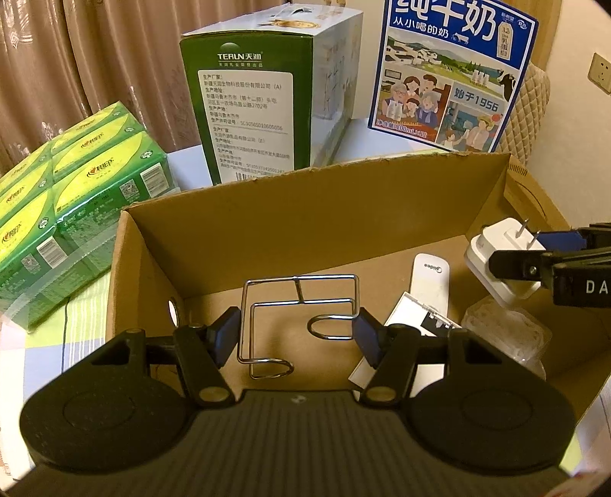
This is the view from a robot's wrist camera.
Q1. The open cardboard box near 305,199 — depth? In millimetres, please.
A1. 194

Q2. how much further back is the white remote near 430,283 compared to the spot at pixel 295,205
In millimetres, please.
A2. 59

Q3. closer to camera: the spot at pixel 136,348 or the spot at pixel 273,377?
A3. spot at pixel 136,348

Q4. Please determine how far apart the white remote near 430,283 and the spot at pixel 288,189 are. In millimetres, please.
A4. 170

